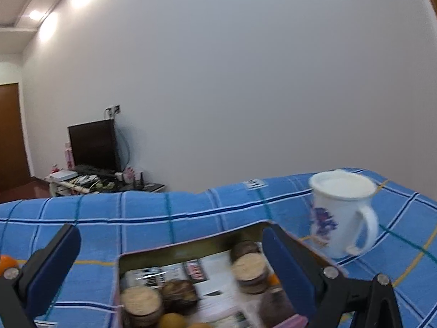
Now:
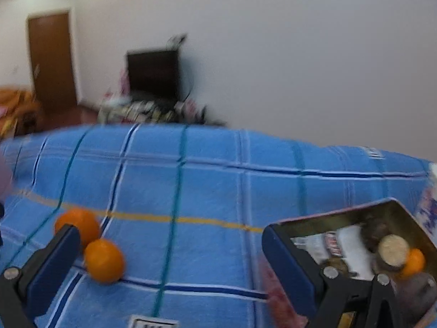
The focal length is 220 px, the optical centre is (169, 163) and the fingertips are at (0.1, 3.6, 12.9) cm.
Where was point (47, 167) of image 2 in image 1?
out of view
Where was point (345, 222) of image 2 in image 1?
[212, 249]
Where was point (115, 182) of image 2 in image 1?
[33, 239]
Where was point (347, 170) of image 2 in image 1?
[218, 206]
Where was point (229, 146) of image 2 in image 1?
[111, 205]
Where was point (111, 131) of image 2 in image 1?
[33, 201]
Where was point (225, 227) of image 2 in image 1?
[103, 265]
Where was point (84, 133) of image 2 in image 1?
[15, 204]
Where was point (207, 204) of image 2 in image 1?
[92, 250]
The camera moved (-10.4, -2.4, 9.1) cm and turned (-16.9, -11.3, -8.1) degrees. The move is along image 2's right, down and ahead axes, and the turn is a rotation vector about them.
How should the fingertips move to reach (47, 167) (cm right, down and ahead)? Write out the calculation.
Match in image 1: out of view, so can't triangulate
Depth by eye ≈ 30.1 cm
Right of the camera ≈ -18.7 cm
Down from the camera ≈ 0.6 cm
Offset = (right, down, depth) - fingertips = (-18.7, 0.6, 30.1) - (0.1, 3.6, 12.9) = (-18.8, -3.0, 17.2) cm
Between the fingers? no
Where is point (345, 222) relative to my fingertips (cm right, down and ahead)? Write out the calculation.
Match in image 1: (212, 249)
Lens distortion: too large to triangulate
Depth by eye ≈ 17.7 cm
Right of the camera ≈ 19.2 cm
Down from the camera ≈ 6.3 cm
Offset = (right, down, depth) - fingertips = (19.2, 6.3, 17.7) - (0.1, 3.6, 12.9) = (19.1, 2.7, 4.8) cm
Between the fingers? no
